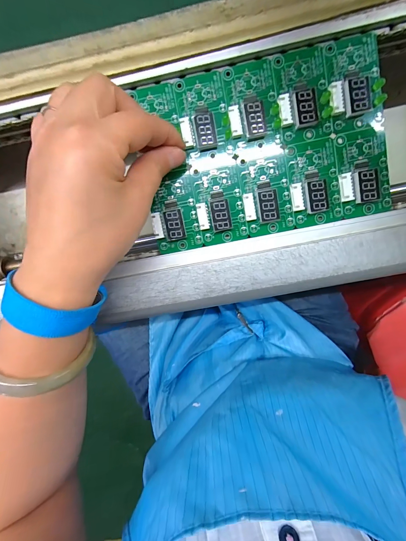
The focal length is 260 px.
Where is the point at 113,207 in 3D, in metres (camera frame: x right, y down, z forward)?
(-0.048, -0.034, 0.141)

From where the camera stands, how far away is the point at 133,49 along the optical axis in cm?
18.2

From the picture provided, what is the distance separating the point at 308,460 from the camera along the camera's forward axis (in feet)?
0.526

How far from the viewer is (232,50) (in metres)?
0.183

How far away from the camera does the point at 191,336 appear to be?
15.40 inches

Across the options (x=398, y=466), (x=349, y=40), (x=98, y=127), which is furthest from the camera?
(x=349, y=40)

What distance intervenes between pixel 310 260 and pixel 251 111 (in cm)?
11.7

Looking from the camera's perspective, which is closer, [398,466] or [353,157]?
[398,466]

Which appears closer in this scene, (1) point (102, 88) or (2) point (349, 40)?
(1) point (102, 88)

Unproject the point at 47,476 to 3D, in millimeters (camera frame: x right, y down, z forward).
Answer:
(-121, 161, 205)

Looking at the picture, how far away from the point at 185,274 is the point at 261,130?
0.120 m

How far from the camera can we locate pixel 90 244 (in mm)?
141

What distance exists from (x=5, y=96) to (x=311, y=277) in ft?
0.871

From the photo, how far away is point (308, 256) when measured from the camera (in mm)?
198

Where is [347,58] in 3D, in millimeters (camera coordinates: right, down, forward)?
(104, -152, 188)

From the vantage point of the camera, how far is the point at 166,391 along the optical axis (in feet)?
1.165

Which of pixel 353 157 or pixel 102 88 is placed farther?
pixel 353 157

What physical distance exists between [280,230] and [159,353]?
0.903 feet

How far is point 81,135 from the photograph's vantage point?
0.415ft

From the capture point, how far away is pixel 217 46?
18.1 cm

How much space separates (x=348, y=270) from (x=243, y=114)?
0.457ft

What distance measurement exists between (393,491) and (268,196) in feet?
0.635

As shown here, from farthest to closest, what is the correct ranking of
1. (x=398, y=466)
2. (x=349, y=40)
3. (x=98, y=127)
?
(x=349, y=40) → (x=398, y=466) → (x=98, y=127)
